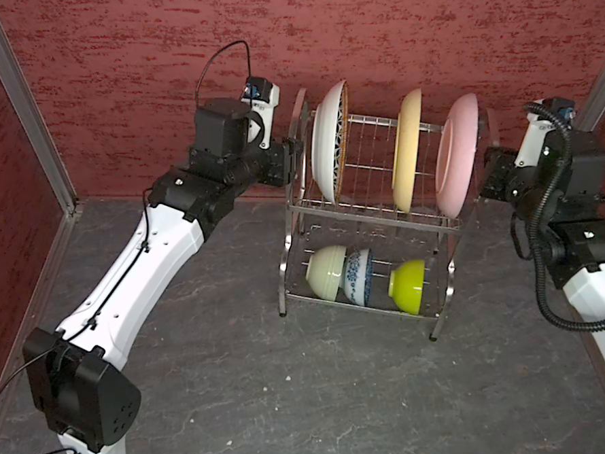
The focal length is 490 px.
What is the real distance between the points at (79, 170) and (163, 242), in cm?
78.3
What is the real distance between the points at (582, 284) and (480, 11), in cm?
60.8
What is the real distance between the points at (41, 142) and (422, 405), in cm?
97.6
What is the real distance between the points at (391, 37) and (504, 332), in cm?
62.5
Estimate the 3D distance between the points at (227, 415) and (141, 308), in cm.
45.2
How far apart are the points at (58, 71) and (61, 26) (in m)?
0.100
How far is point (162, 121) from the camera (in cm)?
107.9
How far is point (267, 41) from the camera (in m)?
0.932
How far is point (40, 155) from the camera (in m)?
1.127
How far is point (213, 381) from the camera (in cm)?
93.1
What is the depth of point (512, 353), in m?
0.978
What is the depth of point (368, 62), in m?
0.971
